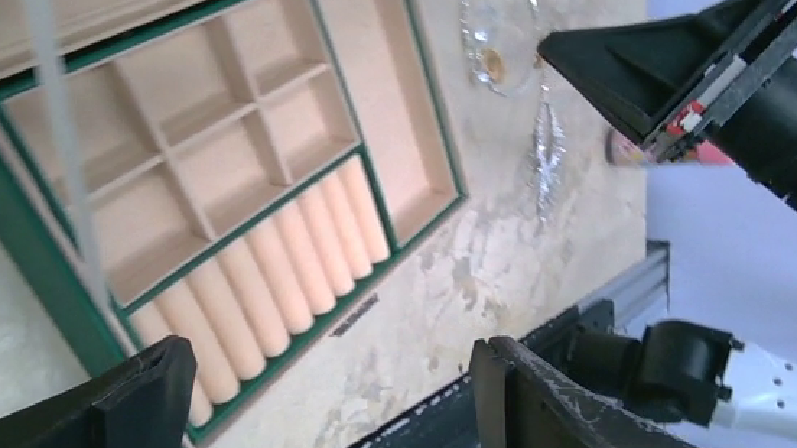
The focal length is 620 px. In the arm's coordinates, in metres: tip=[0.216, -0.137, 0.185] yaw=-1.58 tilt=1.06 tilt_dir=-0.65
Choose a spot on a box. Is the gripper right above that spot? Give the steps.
Box: pixel (269, 162)
Spot straight below the gripper: (118, 298)
Offset right in the picture: about 0.076 m
Offset up in the picture: about 0.056 m
Picture right, in the arm's axes = (cos(yaw), sin(yaw)) = (cos(-1.58), sin(-1.58)) = (-0.009, -1.000)
Picture up, in the arm's axes = (-sin(yaw), cos(yaw)) = (1.000, -0.009)
Move = offset right * picture right + offset up * picture up = 0.076 * (-0.009, -1.000) + 0.056 * (1.000, -0.009) = (0.055, -0.077) m
New position = tip + move = (0.216, -0.137) + (0.055, -0.077) = (0.271, -0.214) m
Distance to move = sqrt(0.055^2 + (-0.077)^2) = 0.095 m
Lined up (within 0.02 m)? 0.095 >= 0.02, so no
